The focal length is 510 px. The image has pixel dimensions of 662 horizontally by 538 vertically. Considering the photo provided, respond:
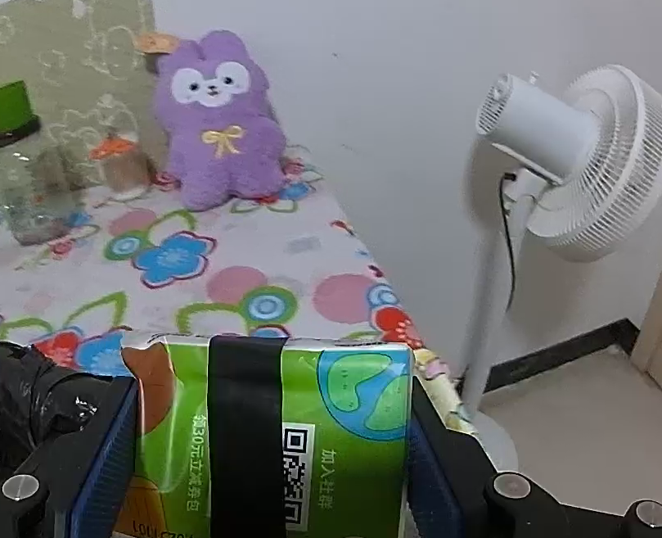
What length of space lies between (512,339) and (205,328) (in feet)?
2.940

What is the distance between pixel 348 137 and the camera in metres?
0.714

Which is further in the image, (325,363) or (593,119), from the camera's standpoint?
(593,119)

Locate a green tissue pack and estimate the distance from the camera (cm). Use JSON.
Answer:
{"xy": [270, 452], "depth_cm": 10.0}

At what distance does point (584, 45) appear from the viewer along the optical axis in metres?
0.730

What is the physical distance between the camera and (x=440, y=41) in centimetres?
66.9

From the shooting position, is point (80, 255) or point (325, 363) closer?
point (325, 363)

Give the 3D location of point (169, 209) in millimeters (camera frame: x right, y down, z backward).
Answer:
(-184, -69, -556)

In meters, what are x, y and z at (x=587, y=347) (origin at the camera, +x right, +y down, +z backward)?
(0.706, 0.213, -1.243)

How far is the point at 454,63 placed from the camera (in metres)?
0.695

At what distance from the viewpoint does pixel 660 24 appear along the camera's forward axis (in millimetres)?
739

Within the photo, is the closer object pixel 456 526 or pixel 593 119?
pixel 456 526

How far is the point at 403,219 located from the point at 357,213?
0.083m

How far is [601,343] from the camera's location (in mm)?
1253

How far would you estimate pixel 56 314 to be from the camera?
1.338ft

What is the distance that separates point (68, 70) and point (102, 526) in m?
0.632

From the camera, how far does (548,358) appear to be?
1.214 meters

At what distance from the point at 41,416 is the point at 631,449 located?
1.283 metres
